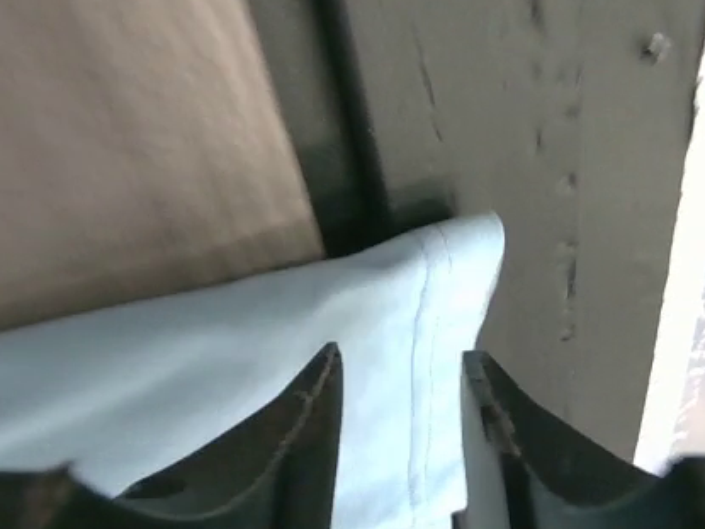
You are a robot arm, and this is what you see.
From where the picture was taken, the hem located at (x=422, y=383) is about 21.0 cm away.
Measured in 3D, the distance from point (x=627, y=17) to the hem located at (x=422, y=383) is 12.1 cm.
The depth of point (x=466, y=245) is 18.5 cm.
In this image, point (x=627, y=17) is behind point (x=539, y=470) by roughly 8.9 cm.
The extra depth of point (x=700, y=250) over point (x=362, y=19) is 9.9 cm.
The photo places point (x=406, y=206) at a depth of 17.9 cm.
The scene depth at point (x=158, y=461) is 18.1 cm.
